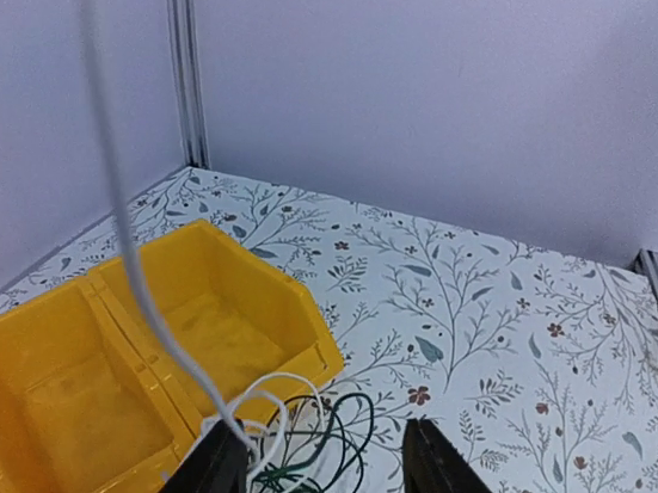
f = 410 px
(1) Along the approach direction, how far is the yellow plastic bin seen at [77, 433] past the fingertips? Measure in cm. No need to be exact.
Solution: 9 cm.
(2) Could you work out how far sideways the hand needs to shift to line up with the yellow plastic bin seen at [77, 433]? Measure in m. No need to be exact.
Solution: Left: 0.19 m.
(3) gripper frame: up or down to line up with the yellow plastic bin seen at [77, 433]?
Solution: Down.
